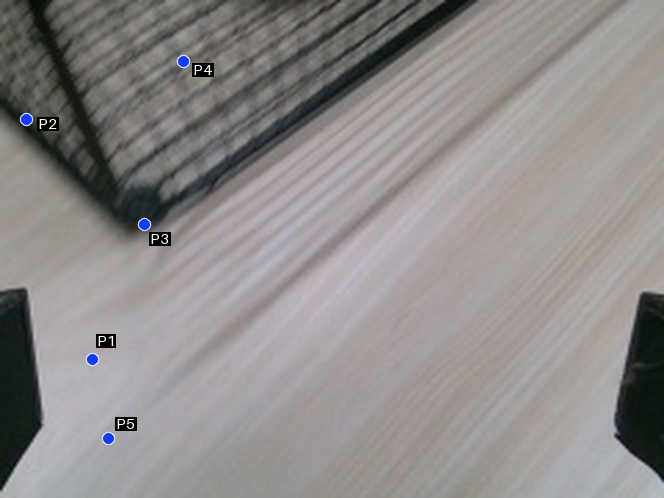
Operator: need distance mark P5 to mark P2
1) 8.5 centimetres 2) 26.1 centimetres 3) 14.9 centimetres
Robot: 3
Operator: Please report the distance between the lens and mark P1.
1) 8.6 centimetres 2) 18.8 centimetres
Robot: 2
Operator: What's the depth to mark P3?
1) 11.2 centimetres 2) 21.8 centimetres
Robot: 2
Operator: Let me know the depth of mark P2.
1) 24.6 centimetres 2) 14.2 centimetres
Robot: 1
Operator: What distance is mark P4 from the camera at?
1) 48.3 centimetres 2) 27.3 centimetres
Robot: 2
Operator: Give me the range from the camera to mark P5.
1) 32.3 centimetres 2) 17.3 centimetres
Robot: 2
